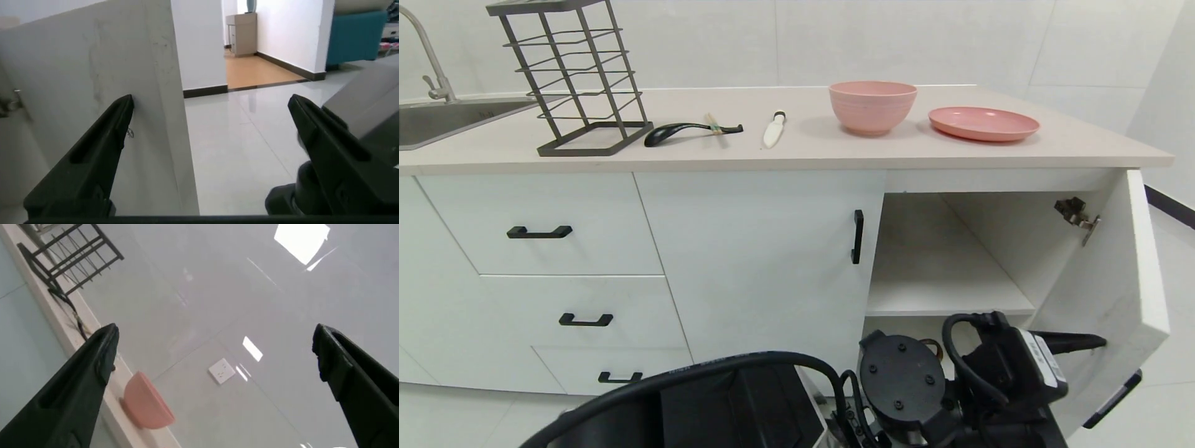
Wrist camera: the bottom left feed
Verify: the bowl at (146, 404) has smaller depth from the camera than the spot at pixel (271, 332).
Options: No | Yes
Yes
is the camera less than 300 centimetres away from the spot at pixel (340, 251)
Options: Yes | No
Yes
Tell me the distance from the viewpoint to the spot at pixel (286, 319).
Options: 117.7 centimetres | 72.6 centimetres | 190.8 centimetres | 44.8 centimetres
117.7 centimetres
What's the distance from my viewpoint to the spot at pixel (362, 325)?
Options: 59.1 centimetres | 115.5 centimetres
115.5 centimetres
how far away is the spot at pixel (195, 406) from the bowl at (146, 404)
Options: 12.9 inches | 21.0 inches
21.0 inches
